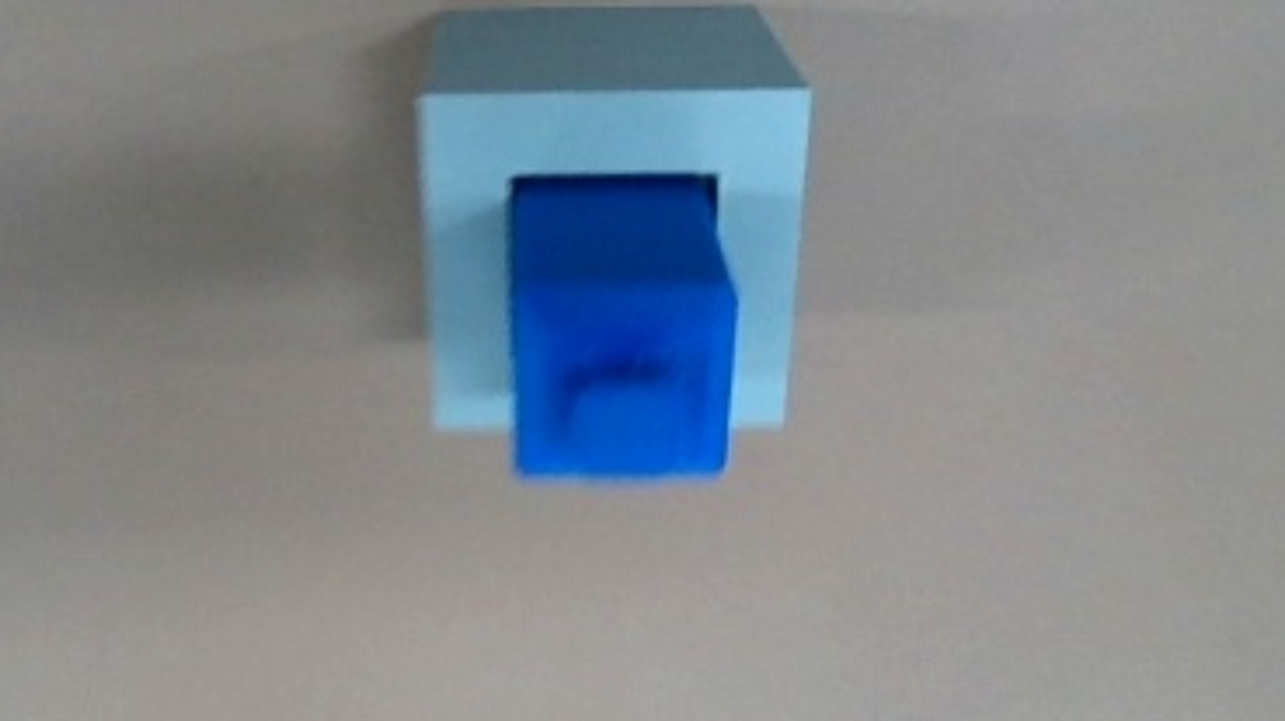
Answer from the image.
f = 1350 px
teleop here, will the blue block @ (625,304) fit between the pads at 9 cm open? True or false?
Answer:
true
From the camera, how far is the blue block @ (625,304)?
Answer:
The depth of the blue block @ (625,304) is 0.280 m.
